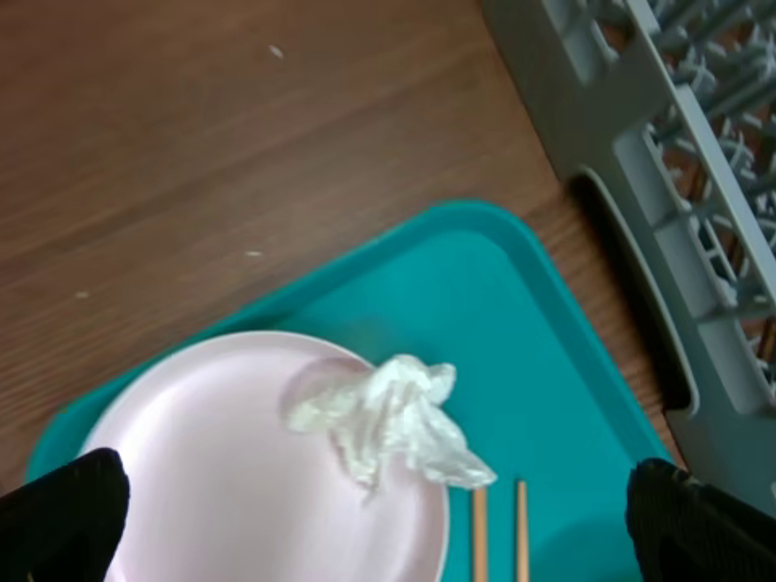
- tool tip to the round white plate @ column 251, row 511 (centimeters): 20.7
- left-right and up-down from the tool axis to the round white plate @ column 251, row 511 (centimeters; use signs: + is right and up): [-6.7, -15.1]
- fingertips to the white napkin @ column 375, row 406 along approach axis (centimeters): 13.4
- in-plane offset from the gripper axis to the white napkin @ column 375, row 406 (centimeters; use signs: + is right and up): [-0.2, -8.9]
